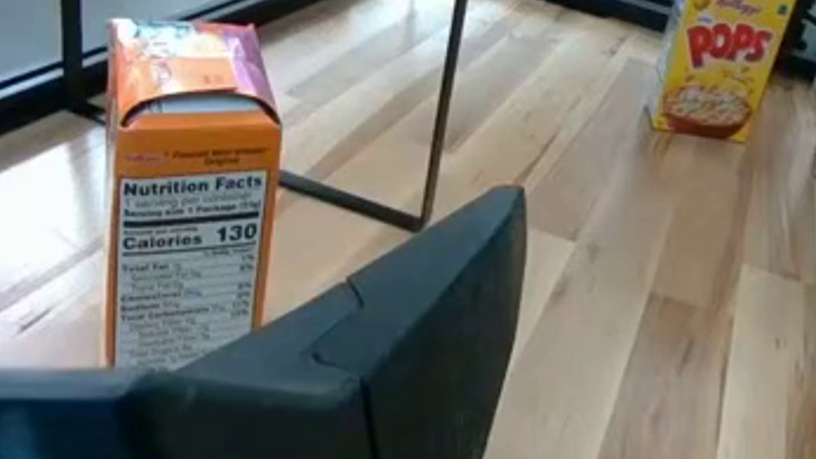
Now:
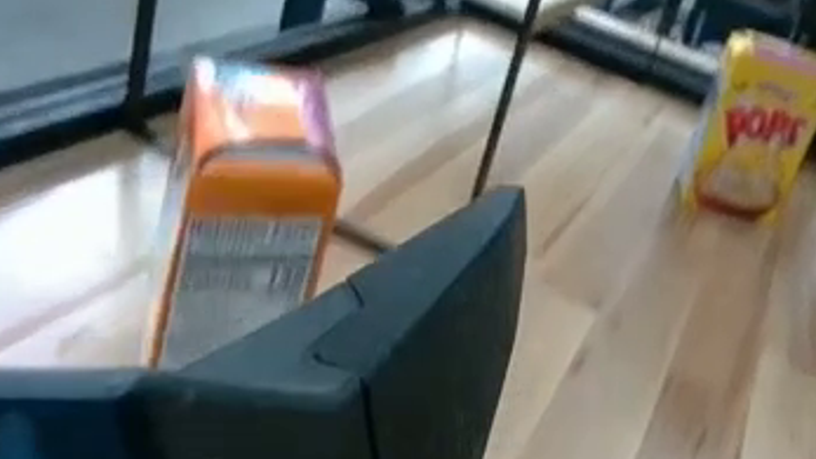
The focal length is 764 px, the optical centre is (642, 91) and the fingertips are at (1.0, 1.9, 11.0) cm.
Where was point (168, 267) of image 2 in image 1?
[110, 235]
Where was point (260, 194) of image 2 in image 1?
[194, 149]
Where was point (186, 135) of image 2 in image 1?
[112, 97]
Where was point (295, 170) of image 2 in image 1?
[228, 120]
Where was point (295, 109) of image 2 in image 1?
[225, 59]
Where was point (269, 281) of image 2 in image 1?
[218, 240]
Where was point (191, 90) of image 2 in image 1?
[113, 51]
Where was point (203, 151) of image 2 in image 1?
[126, 109]
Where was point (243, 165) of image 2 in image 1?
[170, 120]
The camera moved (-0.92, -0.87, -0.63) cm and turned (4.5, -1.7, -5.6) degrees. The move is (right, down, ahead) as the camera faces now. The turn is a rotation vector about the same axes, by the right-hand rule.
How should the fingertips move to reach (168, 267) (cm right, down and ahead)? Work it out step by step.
Match in image 1: (110, 235)
Lens distortion: small
Corrected for the turn = (110, 235) rotated by (-4.5, 1.7, 5.6) degrees = (121, 243)
Shift in x = 121 - 168 = -47 px
Pixels from centre = 121 - 642 = -521 px
Depth = (focal length × move right - pixels from centre × move ahead) / shift = (764 × (-0.92) - (-521) × (-0.63)) / (-47) = (-702.88 - 328.23) / (-47) = -1031.11 / (-47) = 21.9 cm
Right of the camera ≈ -13.8 cm
Down from the camera ≈ 5.1 cm
Offset = (right, down, depth) - fingertips = (-13.8, 5.1, 21.9) - (1.0, 1.9, 11.0) = (-14.8, 3.2, 10.9) cm
Between the fingers? no
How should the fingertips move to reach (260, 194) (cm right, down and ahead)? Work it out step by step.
Match in image 1: (194, 149)
Lens distortion: small
Corrected for the turn = (194, 149) rotated by (-4.5, 1.7, 5.6) degrees = (215, 166)
Shift in x = 215 - 260 = -45 px
Pixels from centre = 215 - 642 = -427 px
Depth = (focal length × move right - pixels from centre × move ahead) / shift = (764 × (-0.92) - (-427) × (-0.63)) / (-45) = (-702.88 - 269.01) / (-45) = -971.89 / (-45) = 21.6 cm
Right of the camera = (x - centre x) × depth / focal length = (260 - 642) × 21.6 / 764 = -10.8 cm
Down from the camera = (y - centre y) × depth / focal length = (194 - 91) × 21.6 / 764 = 2.9 cm
Offset = (right, down, depth) - fingertips = (-10.8, 2.9, 21.6) - (1.0, 1.9, 11.0) = (-11.8, 1.0, 10.6) cm
Between the fingers? no
